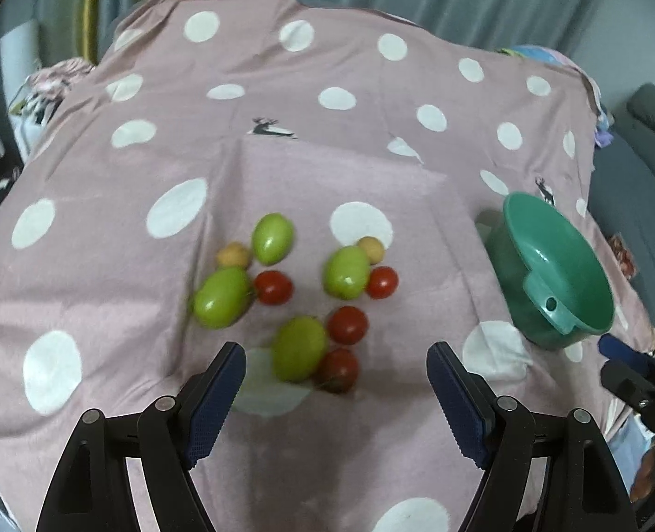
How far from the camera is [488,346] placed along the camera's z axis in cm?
21.6

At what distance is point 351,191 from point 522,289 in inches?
8.32

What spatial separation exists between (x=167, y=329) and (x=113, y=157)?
0.868ft

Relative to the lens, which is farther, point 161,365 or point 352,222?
point 352,222

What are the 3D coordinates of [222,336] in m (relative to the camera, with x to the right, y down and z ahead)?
(-0.077, 0.051, 0.194)

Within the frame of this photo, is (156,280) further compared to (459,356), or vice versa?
(459,356)

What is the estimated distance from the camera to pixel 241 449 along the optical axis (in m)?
0.133

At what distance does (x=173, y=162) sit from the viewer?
0.274 metres

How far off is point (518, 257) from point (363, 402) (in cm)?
19.2

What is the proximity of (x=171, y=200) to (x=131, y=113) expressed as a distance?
9.95 inches

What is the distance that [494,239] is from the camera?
0.894ft

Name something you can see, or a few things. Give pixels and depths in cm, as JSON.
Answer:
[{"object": "bowl", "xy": [572, 276], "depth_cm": 30.3}]

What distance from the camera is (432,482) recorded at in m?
0.151

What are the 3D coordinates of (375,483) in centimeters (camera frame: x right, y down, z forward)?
(3.0, 14.1, 14.4)

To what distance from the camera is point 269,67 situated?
44.3cm

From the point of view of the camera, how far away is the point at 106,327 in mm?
163

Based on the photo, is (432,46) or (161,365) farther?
(432,46)

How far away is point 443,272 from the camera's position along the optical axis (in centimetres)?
26.7
